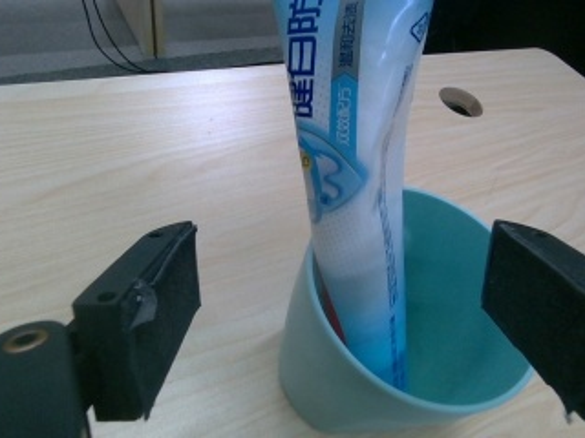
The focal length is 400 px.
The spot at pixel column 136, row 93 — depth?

312 mm

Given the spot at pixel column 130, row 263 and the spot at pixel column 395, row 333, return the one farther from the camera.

the spot at pixel column 395, row 333

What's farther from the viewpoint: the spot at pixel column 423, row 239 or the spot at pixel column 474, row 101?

the spot at pixel column 474, row 101

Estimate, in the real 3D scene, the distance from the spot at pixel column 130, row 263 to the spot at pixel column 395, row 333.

103 mm

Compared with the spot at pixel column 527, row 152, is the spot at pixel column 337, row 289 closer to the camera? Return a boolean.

true

